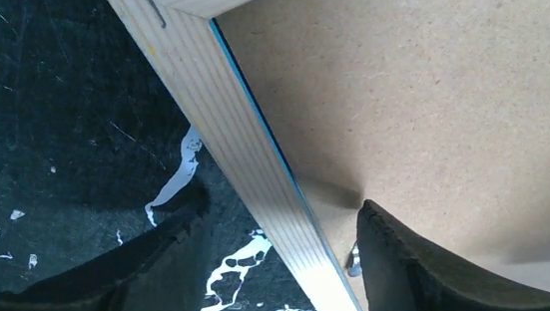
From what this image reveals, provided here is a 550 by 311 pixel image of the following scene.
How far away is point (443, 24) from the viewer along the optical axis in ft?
0.354

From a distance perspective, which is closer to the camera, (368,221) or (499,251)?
(368,221)

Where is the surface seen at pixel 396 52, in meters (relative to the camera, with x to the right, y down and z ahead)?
(0.032, -0.027, 0.111)

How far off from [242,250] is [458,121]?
9.3 cm

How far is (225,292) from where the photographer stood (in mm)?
188

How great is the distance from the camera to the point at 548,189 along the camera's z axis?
17.0 cm

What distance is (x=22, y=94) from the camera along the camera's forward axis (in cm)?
10.9

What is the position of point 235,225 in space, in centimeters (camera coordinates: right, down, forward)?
(-1.5, 2.6, 16.0)

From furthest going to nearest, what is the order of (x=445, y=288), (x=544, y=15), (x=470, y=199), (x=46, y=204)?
1. (x=470, y=199)
2. (x=46, y=204)
3. (x=544, y=15)
4. (x=445, y=288)

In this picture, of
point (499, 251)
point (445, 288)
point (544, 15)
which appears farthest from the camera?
point (499, 251)

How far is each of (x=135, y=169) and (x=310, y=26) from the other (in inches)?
2.70

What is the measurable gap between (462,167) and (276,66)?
82 mm

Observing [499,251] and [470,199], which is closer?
[470,199]

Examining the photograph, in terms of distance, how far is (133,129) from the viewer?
12.2 cm

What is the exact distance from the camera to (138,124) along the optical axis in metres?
0.121

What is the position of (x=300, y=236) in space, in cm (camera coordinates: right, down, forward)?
(0.8, 2.6, 13.9)

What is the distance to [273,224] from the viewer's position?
13.1cm

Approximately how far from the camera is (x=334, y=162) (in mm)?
134

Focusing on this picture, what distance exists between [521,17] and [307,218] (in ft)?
0.270

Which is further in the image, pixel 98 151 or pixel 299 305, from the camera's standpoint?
pixel 299 305

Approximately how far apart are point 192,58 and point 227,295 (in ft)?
0.428

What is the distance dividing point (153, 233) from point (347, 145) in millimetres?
61

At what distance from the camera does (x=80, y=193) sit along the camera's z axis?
0.134m
